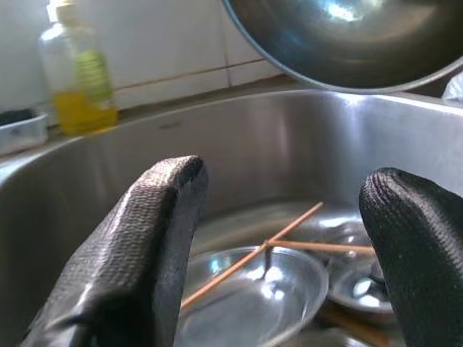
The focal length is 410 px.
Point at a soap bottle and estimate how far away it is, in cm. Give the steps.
Location: (73, 58)
Endpoints: (42, 58), (96, 44)
Size in pixels = √((96 − 42)² + (58 − 44)²) = 56 px
Real size ≈ 6.2 cm
Distance = focal length × real size / size in pixels = 410 × 6.2 / 56 = 45.4 cm
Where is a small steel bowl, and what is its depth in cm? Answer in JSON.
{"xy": [266, 302], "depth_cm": 41.1}
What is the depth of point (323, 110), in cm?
57.1
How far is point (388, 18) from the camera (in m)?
0.228
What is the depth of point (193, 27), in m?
0.601
